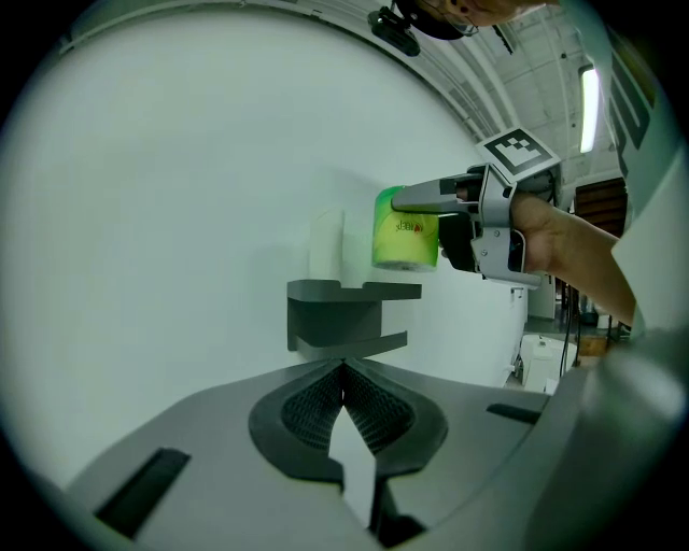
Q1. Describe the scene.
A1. A wide-angle view shows a white wall with a dark holder fixed to it and a white object standing on top. On the right, a hand-held gripper with a square marker holds a green-wrapped cylinder near the holder. Another gripper's jaws are in the foreground, and an indoor workspace is visible in the background.

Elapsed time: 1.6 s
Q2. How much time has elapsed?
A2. The elapsed time is 1.6 seconds.

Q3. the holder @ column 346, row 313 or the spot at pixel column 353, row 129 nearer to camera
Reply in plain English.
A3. The nearer one is the holder @ column 346, row 313.

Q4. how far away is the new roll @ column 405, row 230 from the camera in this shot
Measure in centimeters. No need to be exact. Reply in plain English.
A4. The depth is 18 cm.

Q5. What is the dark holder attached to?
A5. The white wall

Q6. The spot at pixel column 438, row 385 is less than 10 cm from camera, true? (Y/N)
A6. Y

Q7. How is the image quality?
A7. The scene is well lit but a little soft, with fisheye distortion and dark corners.

